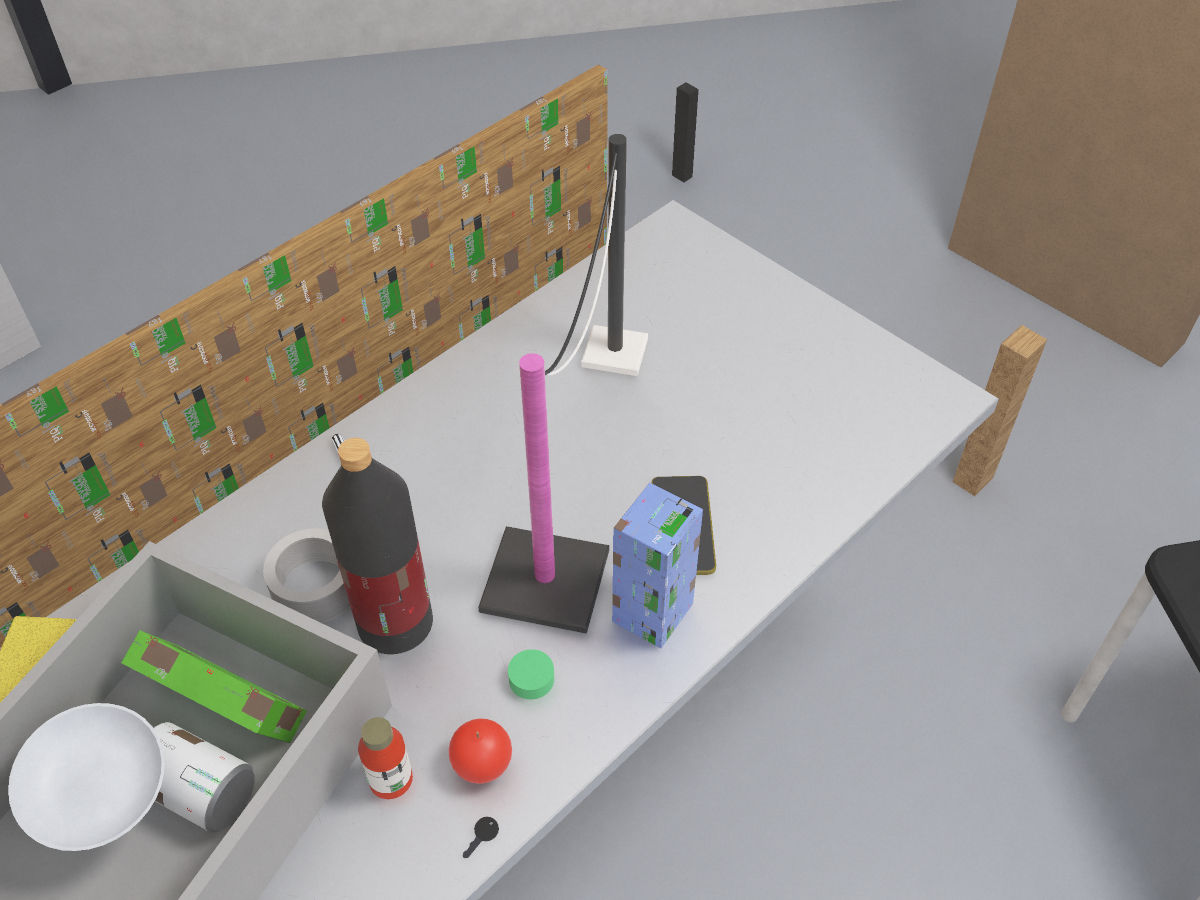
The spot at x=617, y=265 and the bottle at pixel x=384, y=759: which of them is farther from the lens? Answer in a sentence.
Comparing how far the spot at x=617, y=265 and the bottle at pixel x=384, y=759 are from the camera, the farther is the spot at x=617, y=265.
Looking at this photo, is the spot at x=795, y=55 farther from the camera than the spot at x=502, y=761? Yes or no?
Yes.
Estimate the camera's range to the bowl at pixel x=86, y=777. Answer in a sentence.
The bowl at pixel x=86, y=777 appears at a camera distance of 123 cm.
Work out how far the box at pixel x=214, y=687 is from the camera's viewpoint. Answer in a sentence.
The z-distance from the camera to the box at pixel x=214, y=687 is 128 cm.
